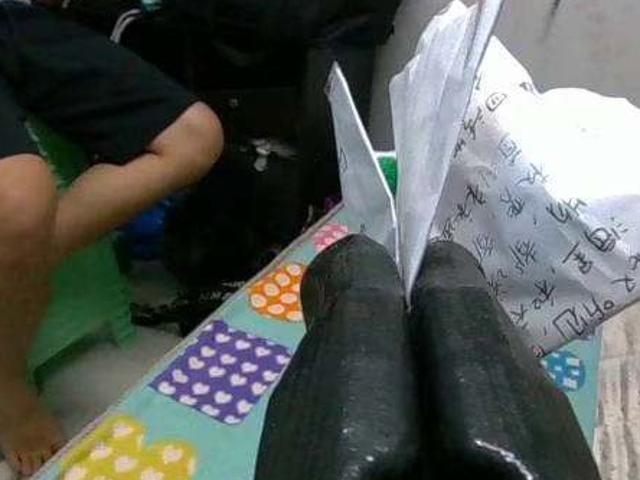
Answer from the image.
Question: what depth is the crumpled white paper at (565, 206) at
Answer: I'd say 10.2cm.

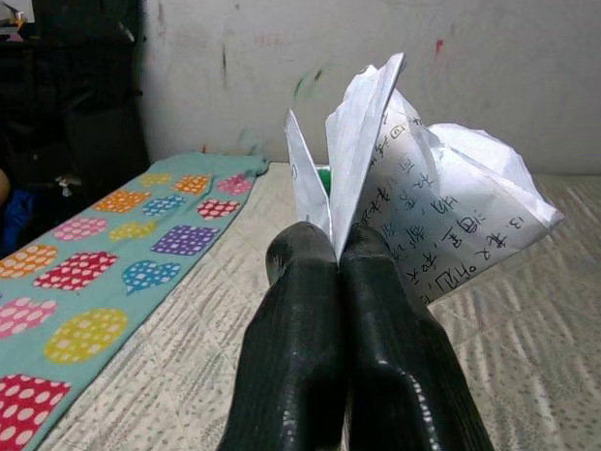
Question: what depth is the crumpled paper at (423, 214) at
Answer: I'd say 10.9cm.

